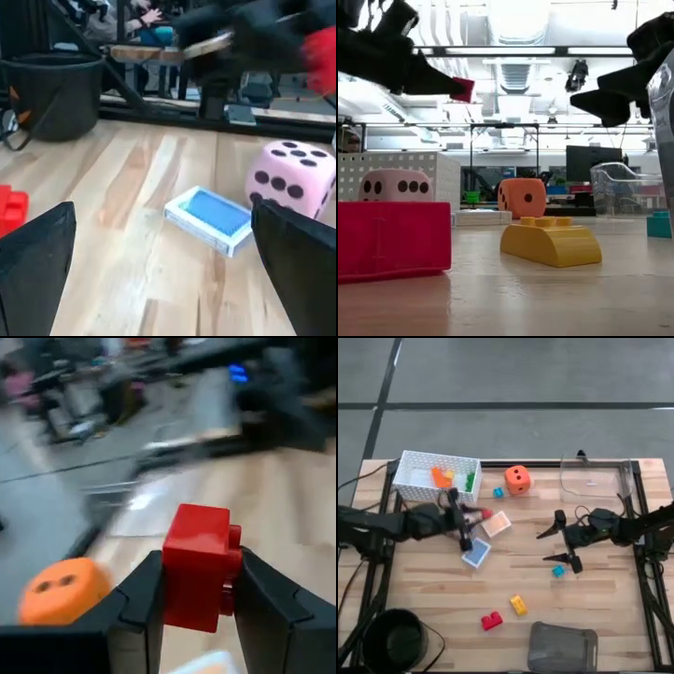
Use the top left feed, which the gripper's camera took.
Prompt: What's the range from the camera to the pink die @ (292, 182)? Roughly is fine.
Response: 13 in

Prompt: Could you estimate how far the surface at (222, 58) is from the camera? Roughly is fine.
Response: 11 in

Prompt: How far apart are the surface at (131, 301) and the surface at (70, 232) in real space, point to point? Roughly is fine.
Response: 7 in

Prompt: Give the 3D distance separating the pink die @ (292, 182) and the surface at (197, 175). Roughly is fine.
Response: 6 in

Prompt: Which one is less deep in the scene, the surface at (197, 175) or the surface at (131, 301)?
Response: the surface at (131, 301)

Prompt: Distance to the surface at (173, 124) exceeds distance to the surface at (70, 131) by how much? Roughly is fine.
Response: 4 in

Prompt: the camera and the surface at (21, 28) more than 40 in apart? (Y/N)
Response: N

